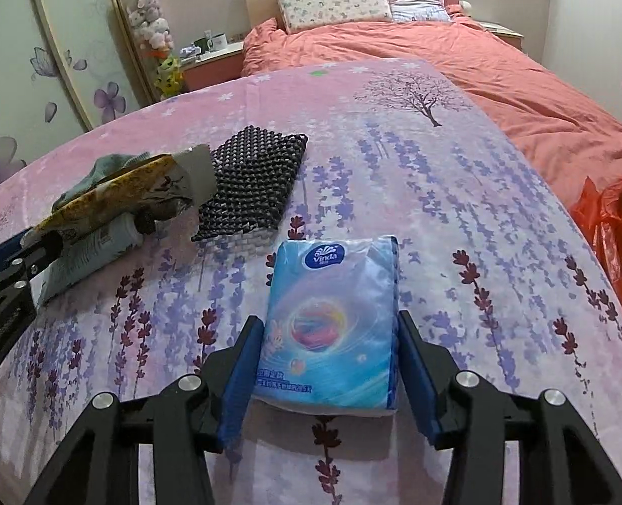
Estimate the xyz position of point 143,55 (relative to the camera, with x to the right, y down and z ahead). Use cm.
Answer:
(-116.5, -132.3, 157.0)

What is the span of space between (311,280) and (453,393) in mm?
68

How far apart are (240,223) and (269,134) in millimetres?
103

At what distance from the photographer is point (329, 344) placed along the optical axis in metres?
0.104

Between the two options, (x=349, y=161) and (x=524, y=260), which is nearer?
(x=524, y=260)

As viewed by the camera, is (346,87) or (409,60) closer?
(346,87)

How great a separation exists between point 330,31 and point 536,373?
5.987ft

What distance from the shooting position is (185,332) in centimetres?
14.0

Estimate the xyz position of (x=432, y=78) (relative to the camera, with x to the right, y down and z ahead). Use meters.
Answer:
(0.130, -0.190, 0.282)

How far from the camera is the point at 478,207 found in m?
0.161

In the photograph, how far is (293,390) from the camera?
98 mm

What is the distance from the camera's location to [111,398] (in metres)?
0.065

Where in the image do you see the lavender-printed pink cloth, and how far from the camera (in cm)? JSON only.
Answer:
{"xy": [456, 180], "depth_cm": 17.7}

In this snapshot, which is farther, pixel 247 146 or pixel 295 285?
pixel 247 146

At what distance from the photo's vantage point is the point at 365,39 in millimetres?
1261

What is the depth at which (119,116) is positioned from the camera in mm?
1524

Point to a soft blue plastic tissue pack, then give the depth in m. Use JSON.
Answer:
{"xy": [331, 315], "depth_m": 0.110}

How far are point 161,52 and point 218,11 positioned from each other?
0.465m

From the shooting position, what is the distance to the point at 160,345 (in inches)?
5.37
